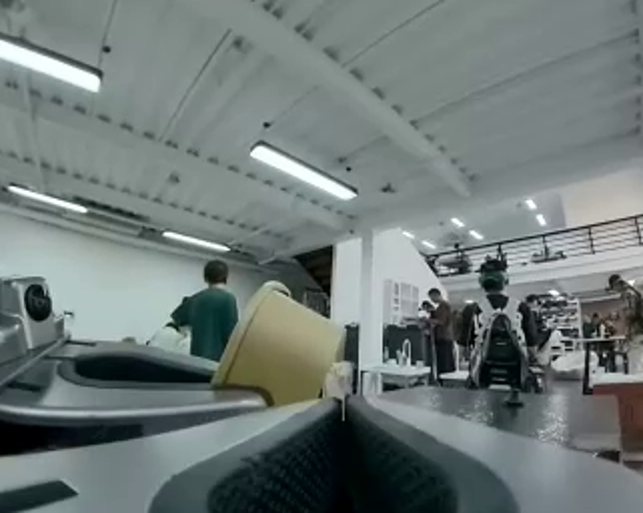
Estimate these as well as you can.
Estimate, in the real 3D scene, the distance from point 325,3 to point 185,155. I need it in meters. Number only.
2.397
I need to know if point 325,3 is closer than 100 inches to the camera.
Yes
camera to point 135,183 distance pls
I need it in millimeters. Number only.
4071
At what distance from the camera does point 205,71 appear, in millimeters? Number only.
2102
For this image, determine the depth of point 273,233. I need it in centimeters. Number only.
542.2
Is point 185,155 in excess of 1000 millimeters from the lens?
Yes
